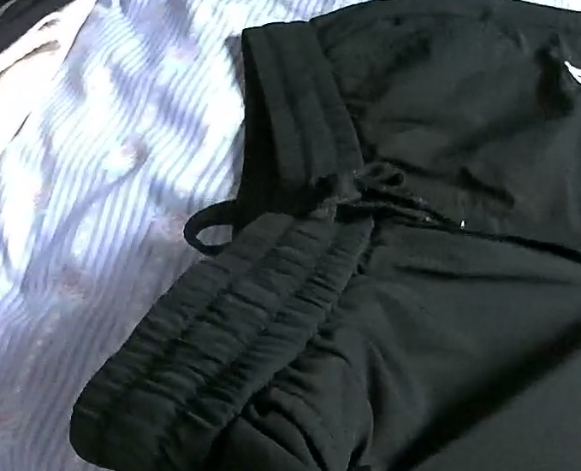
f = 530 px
The point at (151, 468) is how far from the camera? Give it in millimetres. Answer in JSON. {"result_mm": 115}
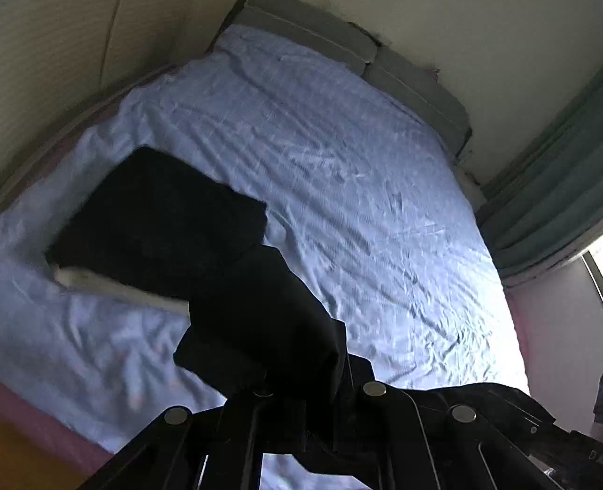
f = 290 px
The point at (300, 472) is how far from the camera? Give it in millimetres. Answer in JSON. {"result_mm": 352}
